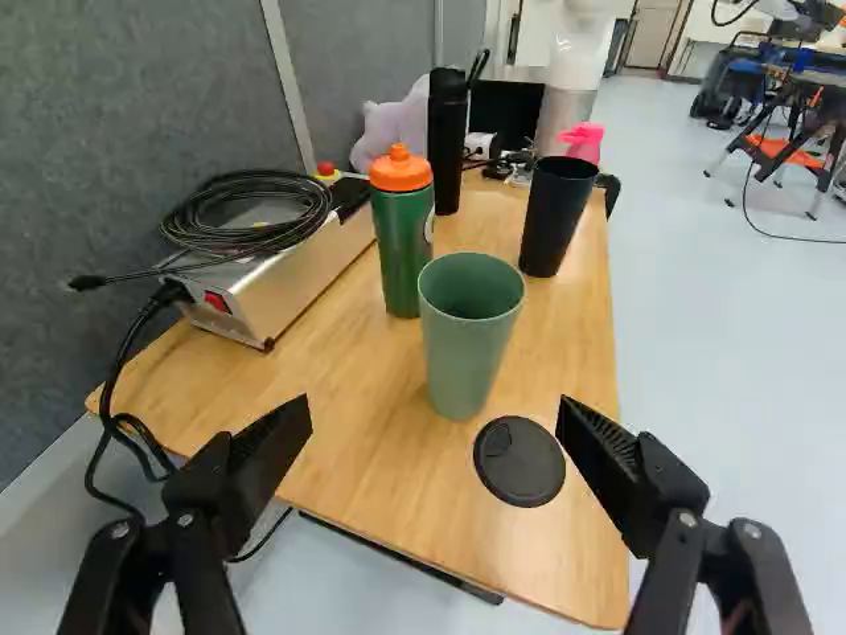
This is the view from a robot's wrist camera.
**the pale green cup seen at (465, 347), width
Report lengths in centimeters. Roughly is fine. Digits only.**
7

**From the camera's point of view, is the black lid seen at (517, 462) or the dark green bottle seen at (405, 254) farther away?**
dark green bottle

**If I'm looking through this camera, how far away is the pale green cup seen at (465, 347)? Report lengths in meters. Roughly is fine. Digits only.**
0.25

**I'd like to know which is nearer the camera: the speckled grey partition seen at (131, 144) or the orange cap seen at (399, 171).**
orange cap

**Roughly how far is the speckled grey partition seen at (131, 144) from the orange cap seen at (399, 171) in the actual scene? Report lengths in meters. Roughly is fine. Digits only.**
0.34

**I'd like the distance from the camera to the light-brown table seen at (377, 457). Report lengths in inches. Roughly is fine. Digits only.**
13

